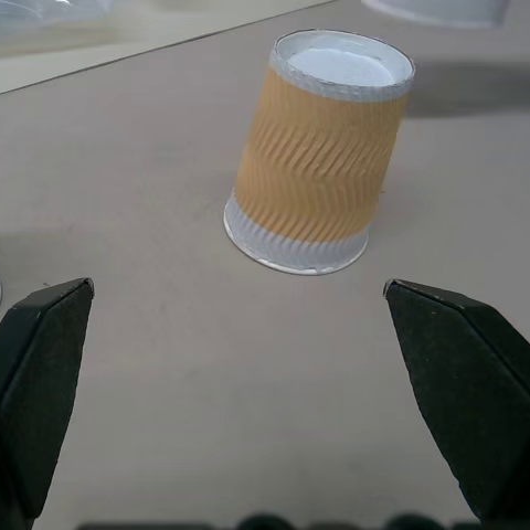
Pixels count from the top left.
the paper cup located at 298,212 width across ... 5.9 cm
the paper cup located at 298,212 distance from lens ... 18.6 cm
est. length of the paper cup located at 298,212 ... 10.3 cm
